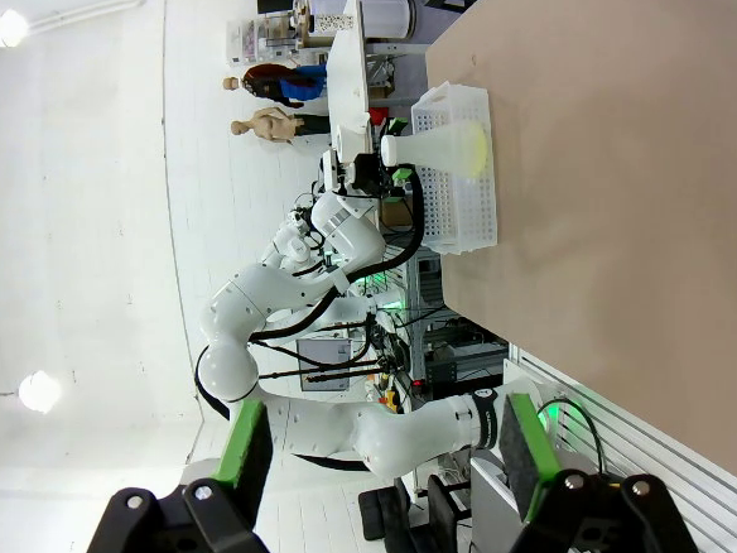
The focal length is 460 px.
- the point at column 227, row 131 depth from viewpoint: 4.5 metres
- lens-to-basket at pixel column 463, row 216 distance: 0.7 metres
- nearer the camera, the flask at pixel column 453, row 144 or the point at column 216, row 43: The flask at pixel column 453, row 144
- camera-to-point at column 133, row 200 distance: 4.3 metres
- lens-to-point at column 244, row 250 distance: 4.7 metres
